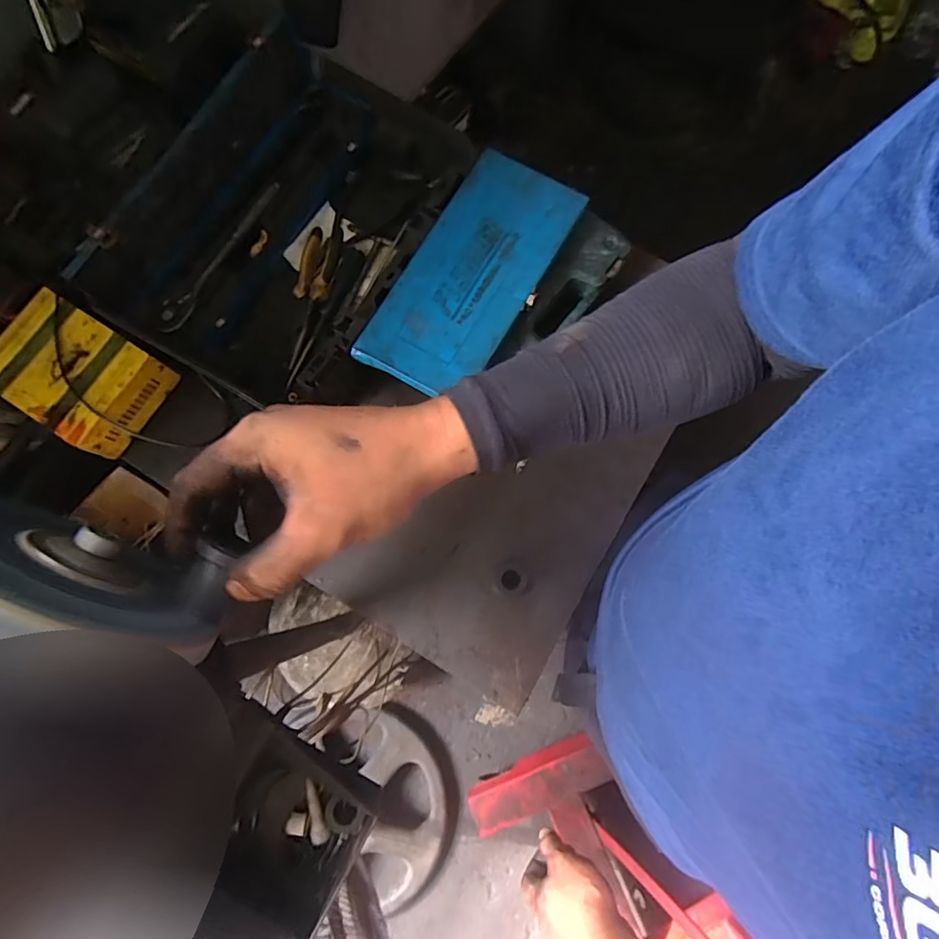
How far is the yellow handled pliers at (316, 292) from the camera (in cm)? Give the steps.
Opposite edges: (331, 210), (292, 383)
Actual size parallel to the image plane: about 23.5 cm
Apparent size = sqrt((331 - 292)^2 + (383 - 210)^2) = 177 px
Focal length: about 520 px
Distance = focal length * actual size / apparent size = 520 * 23.5 / 177 = 69.0 cm
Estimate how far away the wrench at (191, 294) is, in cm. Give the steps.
Opposite edges: (273, 181), (161, 330)
Actual size parallel to the image plane: about 24.1 cm
Apparent size = sqrt((273 - 161)^2 + (330 - 181)^2) = 186 px
Distance = focal length * actual size / apparent size = 520 * 24.1 / 186 = 67.4 cm
